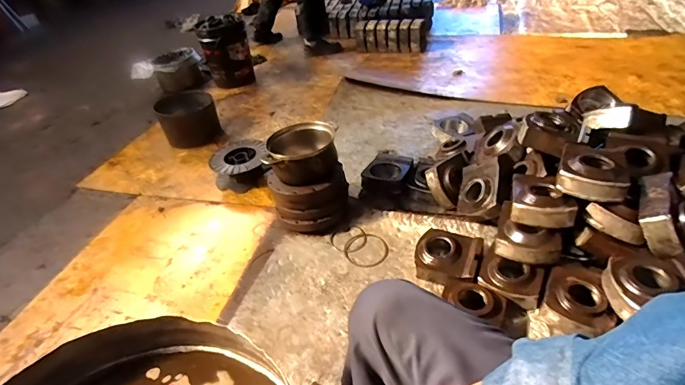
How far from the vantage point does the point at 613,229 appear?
39.71 inches

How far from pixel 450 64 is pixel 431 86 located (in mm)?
274

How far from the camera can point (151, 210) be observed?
162.7 centimetres

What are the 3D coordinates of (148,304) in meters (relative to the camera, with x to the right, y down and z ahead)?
(-0.602, 0.347, 1.267)

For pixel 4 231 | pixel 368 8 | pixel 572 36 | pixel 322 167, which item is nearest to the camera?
pixel 322 167

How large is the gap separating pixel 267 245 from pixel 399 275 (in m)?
0.429

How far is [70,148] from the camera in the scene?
212.8 centimetres

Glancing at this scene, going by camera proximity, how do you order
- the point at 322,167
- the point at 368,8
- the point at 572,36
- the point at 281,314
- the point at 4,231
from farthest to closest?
the point at 368,8 → the point at 572,36 → the point at 4,231 → the point at 322,167 → the point at 281,314

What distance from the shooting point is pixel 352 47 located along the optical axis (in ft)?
8.335

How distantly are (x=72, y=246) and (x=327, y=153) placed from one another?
3.508 feet

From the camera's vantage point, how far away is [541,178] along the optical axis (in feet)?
3.653

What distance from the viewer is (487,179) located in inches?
48.28

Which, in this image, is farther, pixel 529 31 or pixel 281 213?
pixel 529 31

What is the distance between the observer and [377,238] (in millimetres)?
1300

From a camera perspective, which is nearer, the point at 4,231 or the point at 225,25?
the point at 4,231

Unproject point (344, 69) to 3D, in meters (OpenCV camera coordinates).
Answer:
(0.013, -0.673, 2.236)

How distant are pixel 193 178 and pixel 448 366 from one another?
1487 mm

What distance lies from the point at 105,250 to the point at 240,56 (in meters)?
1.315

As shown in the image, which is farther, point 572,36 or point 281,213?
point 572,36

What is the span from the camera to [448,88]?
6.414 feet

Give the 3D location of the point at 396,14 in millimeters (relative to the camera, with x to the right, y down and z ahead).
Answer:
(339, -1113, 2549)

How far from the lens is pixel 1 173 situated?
1.975 metres

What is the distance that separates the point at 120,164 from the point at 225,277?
102.3cm
